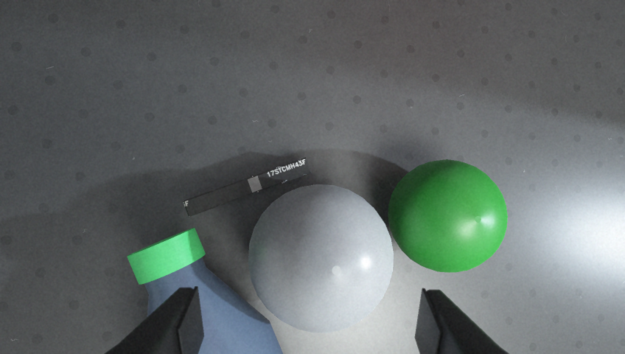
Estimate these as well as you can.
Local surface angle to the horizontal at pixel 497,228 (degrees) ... 27
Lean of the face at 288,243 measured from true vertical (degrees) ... 53
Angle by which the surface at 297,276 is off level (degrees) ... 23
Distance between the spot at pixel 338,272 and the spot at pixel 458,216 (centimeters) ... 6
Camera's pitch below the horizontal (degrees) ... 80
